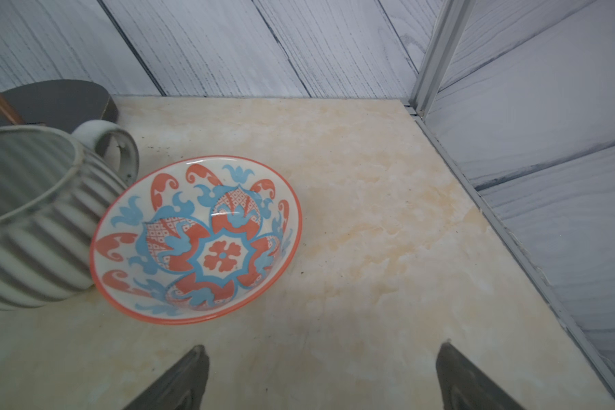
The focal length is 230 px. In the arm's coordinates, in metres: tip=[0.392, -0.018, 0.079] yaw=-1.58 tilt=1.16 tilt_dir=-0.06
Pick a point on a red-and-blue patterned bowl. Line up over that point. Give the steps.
Red-and-blue patterned bowl: at (198, 241)
Spot straight below the gripper: (315, 373)
Error right in the image ≈ -0.092 m
Error up in the image ≈ 0.075 m
Image right, in the arm's axes = (cos(yaw), sin(yaw)) = (cos(-1.58), sin(-1.58)) = (-0.009, -1.000)
Image up, in the arm's axes = (-sin(yaw), cos(yaw)) = (1.000, -0.009)
Move = error right × image right + error up × image up = -0.092 × (-0.009, -1.000) + 0.075 × (1.000, -0.009) = (0.076, 0.091) m
Target = tip + move = (0.392, -0.018) + (0.076, 0.091) = (0.468, 0.073) m
Length of the move = √(0.076² + 0.091²) = 0.119 m
Lined up before moving (within 0.02 m)? 0.119 ≥ 0.02, so no
